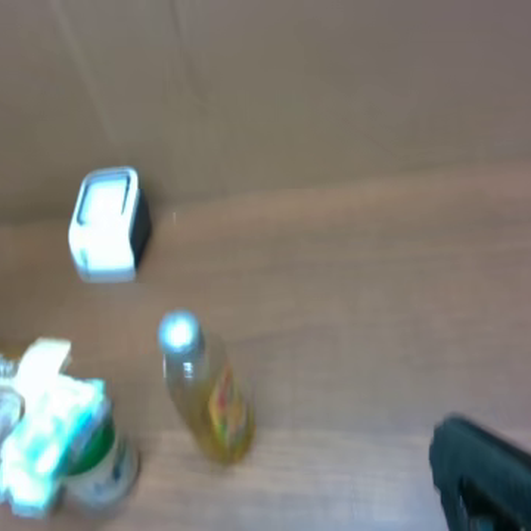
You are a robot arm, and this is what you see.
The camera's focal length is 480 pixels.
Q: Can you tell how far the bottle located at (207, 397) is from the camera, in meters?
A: Looks like 0.362 meters.
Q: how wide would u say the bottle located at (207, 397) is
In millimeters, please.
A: I'd say 50 millimeters.
